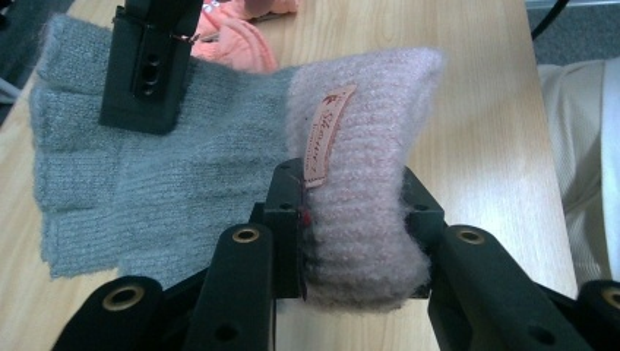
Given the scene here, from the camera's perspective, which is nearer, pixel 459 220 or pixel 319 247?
pixel 319 247

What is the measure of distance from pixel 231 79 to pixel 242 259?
122 mm

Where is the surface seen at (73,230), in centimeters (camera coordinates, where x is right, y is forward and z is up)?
(-8.3, 11.1, -2.0)

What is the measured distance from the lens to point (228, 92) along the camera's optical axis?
155 mm

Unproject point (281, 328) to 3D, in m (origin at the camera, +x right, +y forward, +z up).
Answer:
(-0.020, 0.231, -0.113)

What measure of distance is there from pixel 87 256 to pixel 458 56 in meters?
0.312

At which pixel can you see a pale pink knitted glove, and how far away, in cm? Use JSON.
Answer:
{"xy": [366, 146], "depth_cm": 8.6}

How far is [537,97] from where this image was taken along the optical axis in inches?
10.10

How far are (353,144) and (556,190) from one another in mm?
216

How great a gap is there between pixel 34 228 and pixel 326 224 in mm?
381

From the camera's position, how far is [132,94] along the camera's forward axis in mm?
118

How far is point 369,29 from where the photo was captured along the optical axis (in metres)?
0.327

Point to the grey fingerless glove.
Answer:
[168, 182]

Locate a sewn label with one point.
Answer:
(326, 135)

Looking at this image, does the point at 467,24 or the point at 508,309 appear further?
the point at 467,24

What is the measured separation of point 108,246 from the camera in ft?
0.355

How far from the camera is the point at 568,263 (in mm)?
205

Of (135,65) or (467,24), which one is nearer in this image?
(135,65)

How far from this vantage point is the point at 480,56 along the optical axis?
0.284 m

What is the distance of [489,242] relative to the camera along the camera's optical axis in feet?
0.226
